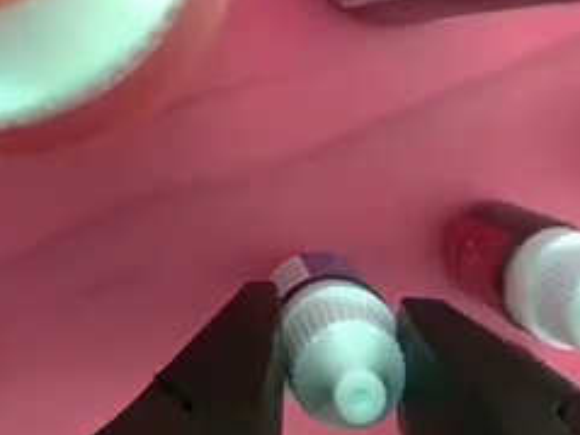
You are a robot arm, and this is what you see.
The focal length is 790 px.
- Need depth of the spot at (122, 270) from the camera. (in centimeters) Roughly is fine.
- 14 cm.
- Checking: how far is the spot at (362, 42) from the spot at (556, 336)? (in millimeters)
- 59 mm.
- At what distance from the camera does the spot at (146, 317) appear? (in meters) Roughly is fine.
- 0.14 m.
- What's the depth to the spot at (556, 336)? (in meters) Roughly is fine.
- 0.12 m.
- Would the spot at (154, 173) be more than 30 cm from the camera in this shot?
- No.
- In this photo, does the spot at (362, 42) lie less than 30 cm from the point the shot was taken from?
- Yes.
